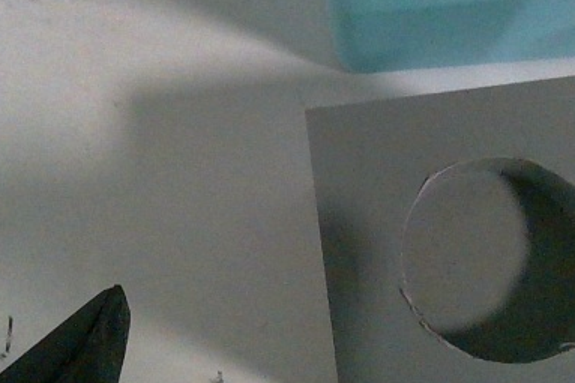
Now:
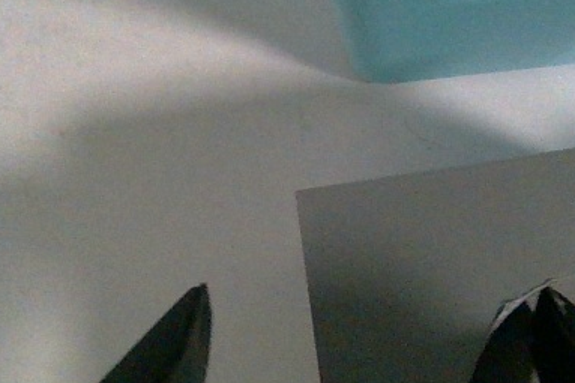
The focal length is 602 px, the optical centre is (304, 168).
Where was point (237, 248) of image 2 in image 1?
[250, 190]
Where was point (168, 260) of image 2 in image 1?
[197, 198]
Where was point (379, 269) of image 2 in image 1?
[355, 156]
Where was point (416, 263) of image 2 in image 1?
[377, 152]
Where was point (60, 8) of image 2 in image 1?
[117, 11]
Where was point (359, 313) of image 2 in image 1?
[342, 181]
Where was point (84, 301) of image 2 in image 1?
[131, 228]
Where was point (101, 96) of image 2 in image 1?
[147, 77]
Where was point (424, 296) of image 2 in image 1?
[381, 171]
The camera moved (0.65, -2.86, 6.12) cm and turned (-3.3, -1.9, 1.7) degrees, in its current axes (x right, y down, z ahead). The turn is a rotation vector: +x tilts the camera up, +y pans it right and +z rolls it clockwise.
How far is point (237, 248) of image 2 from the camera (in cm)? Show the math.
In image 1: (250, 190)
Lens distortion: small
Corrected for the turn = (250, 190) rotated by (3.3, 1.9, -1.7) degrees = (270, 157)
Parallax in y = 157 − 248 = -91 px
Pixels from centre = 157 − 168 = -11 px
Depth = (focal length × move down − pixels from centre × move ahead) / parallax = (602 × (-2.86) − (-11) × 6.12) / (-91) = (-1721.72 − (-67.32)) / (-91) = -1654.4 / (-91) = 18.2 cm
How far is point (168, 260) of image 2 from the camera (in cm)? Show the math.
In image 1: (197, 198)
Lens distortion: small
Corrected for the turn = (197, 198) rotated by (3.3, 1.9, -1.7) degrees = (218, 166)
Parallax in y = 166 − 260 = -94 px
Pixels from centre = 166 − 168 = -2 px
Depth = (focal length × move down − pixels from centre × move ahead) / parallax = (602 × (-2.86) − (-2) × 6.12) / (-94) = (-1721.72 − (-12.24)) / (-94) = -1709.48 / (-94) = 18.2 cm
